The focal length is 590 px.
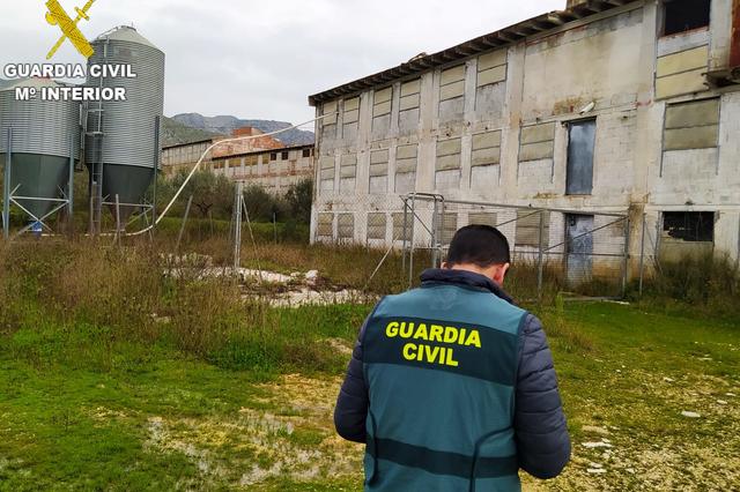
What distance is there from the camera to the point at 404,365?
1.95 meters

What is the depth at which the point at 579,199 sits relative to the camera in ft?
55.3

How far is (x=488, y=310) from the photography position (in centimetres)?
191

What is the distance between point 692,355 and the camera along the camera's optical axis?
8.90 metres

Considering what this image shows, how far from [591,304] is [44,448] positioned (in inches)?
485

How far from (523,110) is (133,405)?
16.2 metres

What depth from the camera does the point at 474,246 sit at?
2.12m

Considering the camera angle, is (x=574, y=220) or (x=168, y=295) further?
(x=574, y=220)

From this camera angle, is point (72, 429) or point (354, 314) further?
point (354, 314)

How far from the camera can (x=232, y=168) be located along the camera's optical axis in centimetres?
5291

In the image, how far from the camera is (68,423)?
4582 millimetres

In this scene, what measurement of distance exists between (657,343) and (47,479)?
29.4 feet

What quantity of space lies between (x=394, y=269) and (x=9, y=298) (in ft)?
27.4

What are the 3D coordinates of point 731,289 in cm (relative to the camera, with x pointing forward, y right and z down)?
(1307, 797, 96)

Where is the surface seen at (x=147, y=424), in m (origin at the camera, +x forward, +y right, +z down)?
(4.70, -1.77, 1.42)

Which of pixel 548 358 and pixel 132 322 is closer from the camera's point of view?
pixel 548 358

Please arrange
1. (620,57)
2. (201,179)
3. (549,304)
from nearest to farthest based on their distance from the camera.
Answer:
(549,304) → (620,57) → (201,179)

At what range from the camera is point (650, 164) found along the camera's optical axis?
1515 centimetres

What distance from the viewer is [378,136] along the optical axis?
24.8 m

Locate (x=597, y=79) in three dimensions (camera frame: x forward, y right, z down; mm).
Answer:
(16625, 6378, -4690)

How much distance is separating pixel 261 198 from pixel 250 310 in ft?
96.1

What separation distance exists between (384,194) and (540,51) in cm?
849

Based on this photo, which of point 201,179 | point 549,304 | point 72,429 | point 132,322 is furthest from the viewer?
point 201,179
